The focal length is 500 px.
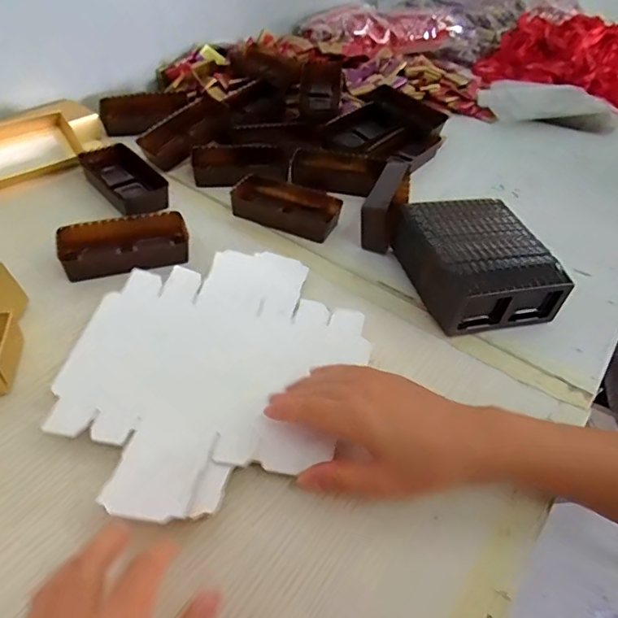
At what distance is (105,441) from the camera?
1.077 ft

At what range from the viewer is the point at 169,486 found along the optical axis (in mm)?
303

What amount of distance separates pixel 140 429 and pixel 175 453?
0.105 ft

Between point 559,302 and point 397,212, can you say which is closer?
point 559,302

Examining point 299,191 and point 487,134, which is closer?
point 299,191

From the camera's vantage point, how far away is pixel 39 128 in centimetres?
58.4

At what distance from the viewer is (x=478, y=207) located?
49.7 centimetres

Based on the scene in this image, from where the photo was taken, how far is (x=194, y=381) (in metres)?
0.371

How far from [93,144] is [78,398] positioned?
1.403 ft

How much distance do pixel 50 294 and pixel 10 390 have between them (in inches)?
4.24

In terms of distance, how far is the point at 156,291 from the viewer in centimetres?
42.4

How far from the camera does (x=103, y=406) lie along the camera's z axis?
1.144 feet

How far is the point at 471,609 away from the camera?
0.284 metres

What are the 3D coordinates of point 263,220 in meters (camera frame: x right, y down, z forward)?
(-0.049, -0.094, 0.538)

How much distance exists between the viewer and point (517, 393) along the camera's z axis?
1.321 ft

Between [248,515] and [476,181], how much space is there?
0.534m

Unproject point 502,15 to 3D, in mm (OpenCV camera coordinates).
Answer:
(400, -606, 1037)

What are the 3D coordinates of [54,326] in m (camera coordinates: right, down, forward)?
(-0.209, 0.014, 0.412)

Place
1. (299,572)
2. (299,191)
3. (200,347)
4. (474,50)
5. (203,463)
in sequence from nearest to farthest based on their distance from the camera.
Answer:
(299,572) → (203,463) → (200,347) → (299,191) → (474,50)

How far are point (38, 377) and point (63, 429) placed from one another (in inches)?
2.26

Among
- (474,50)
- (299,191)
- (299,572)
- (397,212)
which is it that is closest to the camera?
(299,572)

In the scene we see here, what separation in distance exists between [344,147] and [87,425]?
0.472 metres

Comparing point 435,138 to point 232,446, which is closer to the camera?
point 232,446
